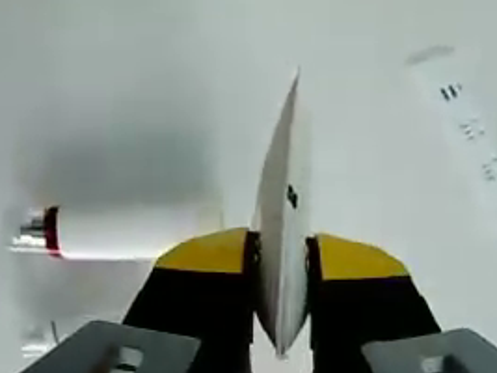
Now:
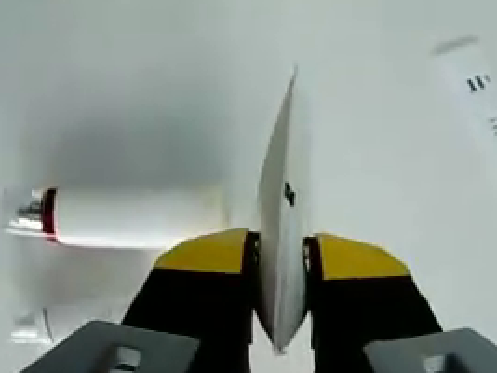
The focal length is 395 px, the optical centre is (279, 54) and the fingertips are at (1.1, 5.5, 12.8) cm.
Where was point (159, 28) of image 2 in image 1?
[144, 45]
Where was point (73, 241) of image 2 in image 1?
[76, 256]
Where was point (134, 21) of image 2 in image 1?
[120, 37]
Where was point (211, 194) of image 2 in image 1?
[201, 206]
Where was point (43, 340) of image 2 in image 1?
[50, 350]
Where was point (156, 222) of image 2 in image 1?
[153, 234]
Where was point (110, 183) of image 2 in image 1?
[105, 198]
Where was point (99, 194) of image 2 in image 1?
[98, 211]
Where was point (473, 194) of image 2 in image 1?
[448, 196]
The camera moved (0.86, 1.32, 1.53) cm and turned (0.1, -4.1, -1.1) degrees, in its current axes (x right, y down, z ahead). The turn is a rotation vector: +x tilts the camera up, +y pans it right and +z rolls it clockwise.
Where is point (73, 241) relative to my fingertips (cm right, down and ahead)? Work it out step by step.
Match in image 1: (76, 256)
Lens distortion: too large to triangulate
Depth ≈ 21.1 cm
Right of the camera ≈ -13.4 cm
Down from the camera ≈ 12.2 cm
Offset = (right, down, depth) - fingertips = (-13.4, 12.2, 21.1) - (1.1, 5.5, 12.8) = (-14.5, 6.7, 8.3) cm
Would the fingertips close on that exact spot? no
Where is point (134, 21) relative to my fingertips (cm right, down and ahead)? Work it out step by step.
Match in image 1: (120, 37)
Lens distortion: too large to triangulate
Depth ≈ 33.4 cm
Right of the camera ≈ -12.8 cm
Down from the camera ≈ -2.9 cm
Offset = (right, down, depth) - fingertips = (-12.8, -2.9, 33.4) - (1.1, 5.5, 12.8) = (-13.9, -8.4, 20.6) cm
Would the fingertips close on that exact spot? no
